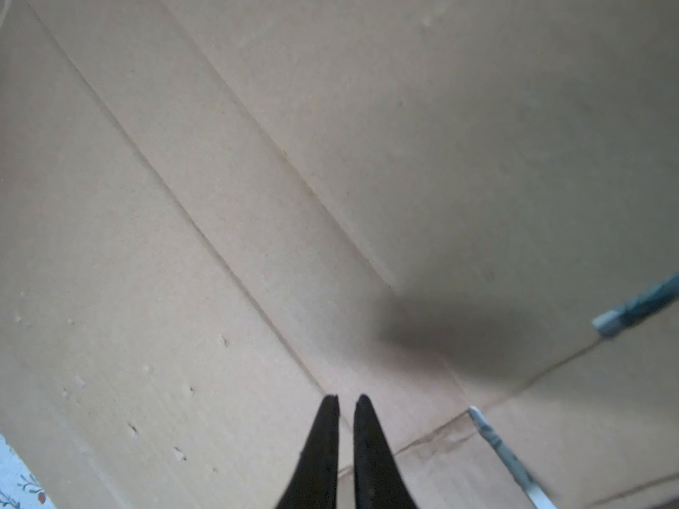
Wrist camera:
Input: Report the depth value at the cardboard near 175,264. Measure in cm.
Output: 14.3 centimetres
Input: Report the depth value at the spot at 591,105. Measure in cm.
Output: 8.7 centimetres
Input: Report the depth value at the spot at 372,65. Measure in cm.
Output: 10.3 centimetres
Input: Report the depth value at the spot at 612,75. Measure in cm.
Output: 8.4 centimetres
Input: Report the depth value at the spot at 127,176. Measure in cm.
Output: 14.2 centimetres
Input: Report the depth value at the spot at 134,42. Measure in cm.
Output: 12.7 centimetres
